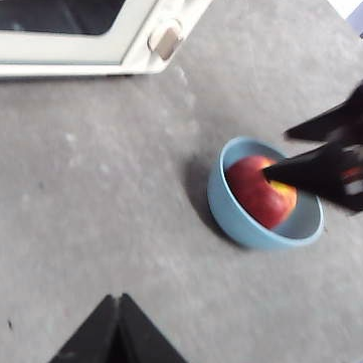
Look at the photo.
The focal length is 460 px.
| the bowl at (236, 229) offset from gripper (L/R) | 11.1 cm to the right. |
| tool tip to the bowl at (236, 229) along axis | 28.8 cm. |
